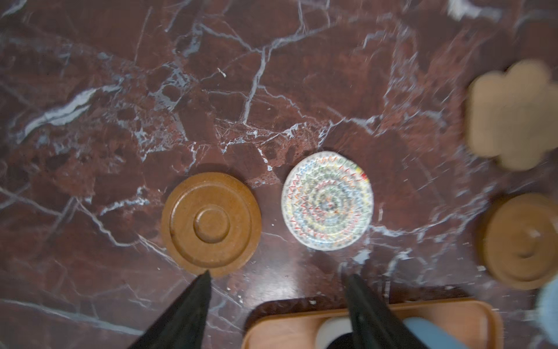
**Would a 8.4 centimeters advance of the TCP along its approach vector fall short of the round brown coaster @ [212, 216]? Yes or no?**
yes

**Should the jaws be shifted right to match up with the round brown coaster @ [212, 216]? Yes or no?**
no

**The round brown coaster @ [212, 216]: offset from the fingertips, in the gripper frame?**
left by 7.1 centimeters; down by 5.0 centimeters; forward by 11.5 centimeters

